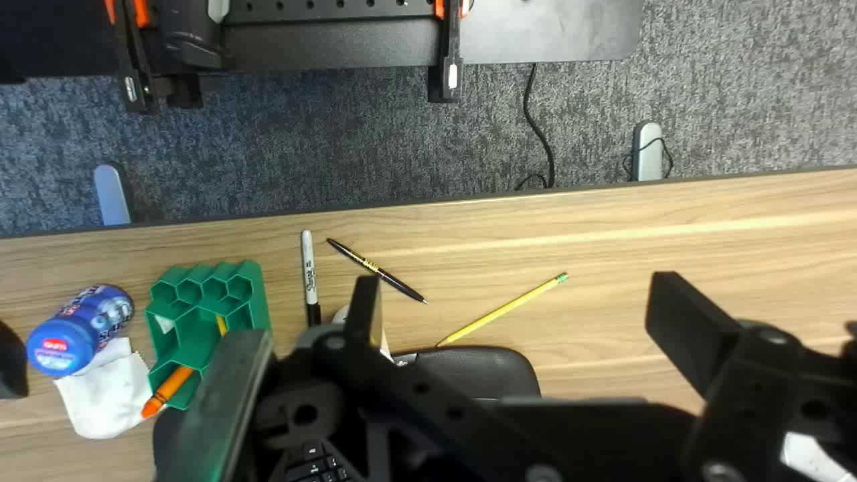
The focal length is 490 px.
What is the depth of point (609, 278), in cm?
57.8
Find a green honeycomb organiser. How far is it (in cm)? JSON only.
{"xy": [201, 292], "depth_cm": 52.7}
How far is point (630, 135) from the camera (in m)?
1.233
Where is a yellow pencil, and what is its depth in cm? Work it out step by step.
Pixel: (560, 278)
Edges: (437, 346), (567, 275)
Apparent size = √((567 - 437)² + (346 - 275)²) = 148 px
Real size ≈ 17.5 cm
Depth = focal length · real size / apparent size = 490 · 17.5 / 148 = 57.9 cm
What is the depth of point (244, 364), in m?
0.097
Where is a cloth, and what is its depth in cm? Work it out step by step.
Pixel: (105, 392)
Edges: (69, 417), (147, 367)
Apparent size = √((147 - 69)² + (417 - 367)²) = 93 px
Real size ≈ 11.0 cm
Depth = focal length · real size / apparent size = 490 · 11.0 / 93 = 58.0 cm
